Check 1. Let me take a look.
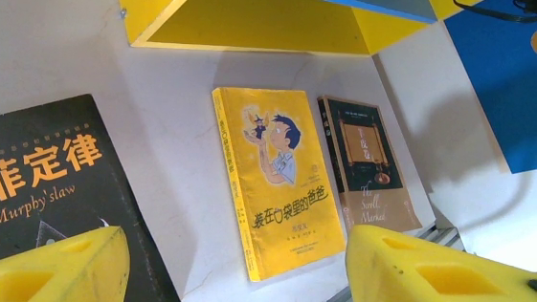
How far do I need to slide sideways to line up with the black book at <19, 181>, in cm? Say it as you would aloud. Left by sixteen centimetres
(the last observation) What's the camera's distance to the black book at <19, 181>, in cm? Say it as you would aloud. Twenty-seven centimetres
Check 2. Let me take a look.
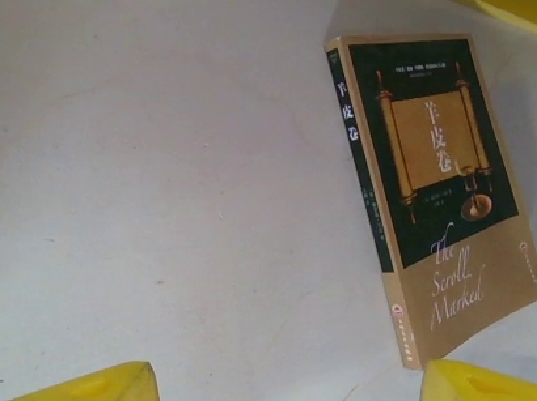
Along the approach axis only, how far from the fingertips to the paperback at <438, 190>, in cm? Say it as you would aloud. Twenty-four centimetres
